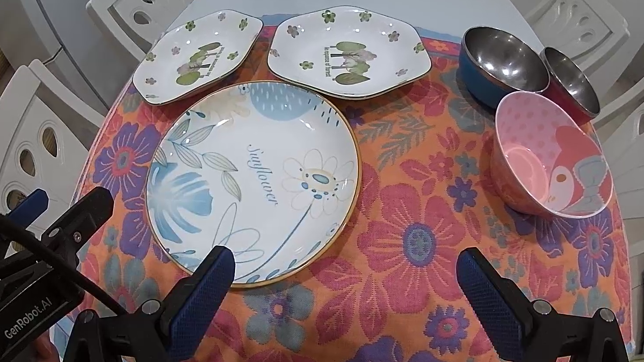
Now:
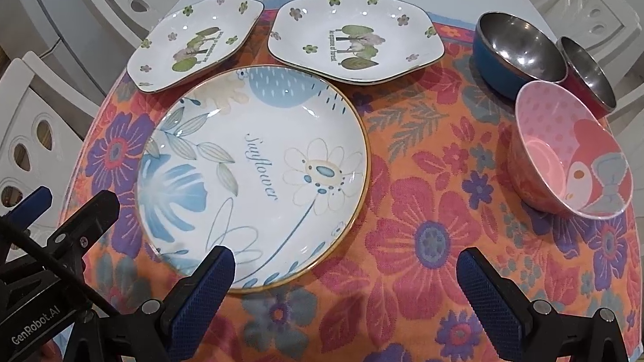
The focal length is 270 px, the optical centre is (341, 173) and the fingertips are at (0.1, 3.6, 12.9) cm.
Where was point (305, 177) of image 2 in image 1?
[302, 184]
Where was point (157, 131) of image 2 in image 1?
[165, 141]
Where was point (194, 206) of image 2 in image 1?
[200, 210]
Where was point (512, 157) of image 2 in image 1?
[494, 164]
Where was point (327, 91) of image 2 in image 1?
[322, 105]
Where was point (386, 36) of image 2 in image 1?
[378, 52]
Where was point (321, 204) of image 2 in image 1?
[317, 208]
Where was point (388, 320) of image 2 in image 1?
[379, 314]
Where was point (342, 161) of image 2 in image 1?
[335, 169]
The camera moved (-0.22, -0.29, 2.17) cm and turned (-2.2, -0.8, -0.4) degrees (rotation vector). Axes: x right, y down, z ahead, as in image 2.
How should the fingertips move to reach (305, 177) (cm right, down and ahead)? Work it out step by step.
Match in image 1: (302, 184)
Lens distortion: small
Corrected for the turn = (302, 184) rotated by (2.2, 0.8, 0.4) degrees = (306, 173)
Shift in y = 173 - 177 = -4 px, too small to triangulate
Depth ≈ 21.3 cm
Right of the camera = (x - centre x) × depth / focal length = (305 - 341) × 21.3 / 270 = -2.8 cm
Down from the camera = (y - centre y) × depth / focal length = (177 - 173) × 21.3 / 270 = 0.3 cm
From the fingertips = (right, down, depth) - fingertips = (-2.8, 0.3, 21.3) - (0.1, 3.6, 12.9) = (-2.9, -3.3, 8.4) cm
Between the fingers? no
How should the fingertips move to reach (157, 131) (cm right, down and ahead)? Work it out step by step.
Match in image 1: (165, 141)
Lens distortion: too large to triangulate
Depth ≈ 20.4 cm
Right of the camera ≈ -17.0 cm
Down from the camera ≈ -3.9 cm
From the fingertips = (right, down, depth) - fingertips = (-17.0, -3.9, 20.4) - (0.1, 3.6, 12.9) = (-17.1, -7.5, 7.5) cm
Between the fingers? no
